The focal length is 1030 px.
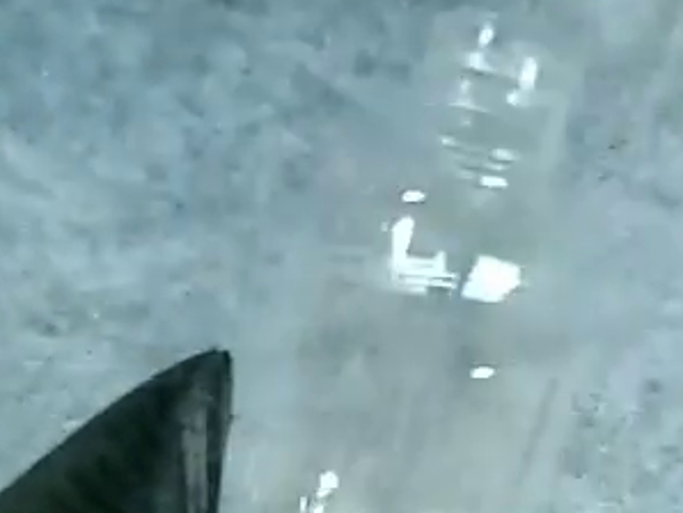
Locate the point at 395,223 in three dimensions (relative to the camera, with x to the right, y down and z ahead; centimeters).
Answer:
(0.8, -0.5, 14.6)

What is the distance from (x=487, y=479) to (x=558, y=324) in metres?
0.030

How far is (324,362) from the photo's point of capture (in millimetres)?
157

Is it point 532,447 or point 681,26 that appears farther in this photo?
point 532,447

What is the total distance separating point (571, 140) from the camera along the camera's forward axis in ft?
0.459

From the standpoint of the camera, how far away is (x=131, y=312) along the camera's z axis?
0.503 feet

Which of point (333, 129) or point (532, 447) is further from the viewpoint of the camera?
point (532, 447)

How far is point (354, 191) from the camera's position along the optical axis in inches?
5.66

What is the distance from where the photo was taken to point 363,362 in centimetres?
15.7

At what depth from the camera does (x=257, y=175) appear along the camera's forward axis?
14.3cm

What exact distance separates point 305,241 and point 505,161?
0.099 feet

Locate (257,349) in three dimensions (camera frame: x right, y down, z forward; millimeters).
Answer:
(-13, 14, 156)

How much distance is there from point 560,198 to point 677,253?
0.063 feet

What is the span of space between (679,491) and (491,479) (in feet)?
0.097

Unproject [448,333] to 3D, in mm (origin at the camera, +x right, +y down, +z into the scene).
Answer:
(16, 11, 154)

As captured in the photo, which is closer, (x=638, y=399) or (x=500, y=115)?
(x=500, y=115)

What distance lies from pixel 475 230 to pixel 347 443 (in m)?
0.041

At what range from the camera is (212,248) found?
0.148 meters

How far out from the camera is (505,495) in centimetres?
16.8

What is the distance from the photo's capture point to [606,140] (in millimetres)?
140

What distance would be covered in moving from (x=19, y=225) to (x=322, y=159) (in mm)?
44
